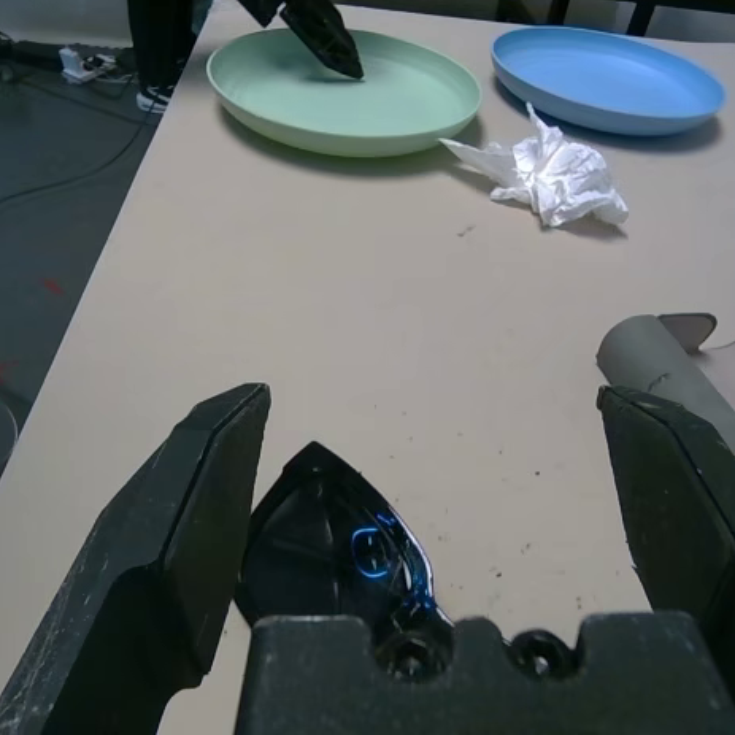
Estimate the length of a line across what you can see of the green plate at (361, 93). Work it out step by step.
Real size ≈ 18.3 cm
Edges: (215, 88), (480, 98)
Size in pixels = √((480 - 215)² + (98 - 88)²) = 265 px
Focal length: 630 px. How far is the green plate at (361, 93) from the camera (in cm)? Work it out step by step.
Distance from the camera = focal length × real size / size in pixels = 630 × 18.3 / 265 = 43.5 cm
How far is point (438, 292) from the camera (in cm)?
29.4
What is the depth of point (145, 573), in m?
0.074
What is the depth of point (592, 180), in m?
0.350
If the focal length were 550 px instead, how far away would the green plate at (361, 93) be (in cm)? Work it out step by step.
Distance from the camera = focal length × real size / size in pixels = 550 × 18.3 / 265 = 38.0 cm
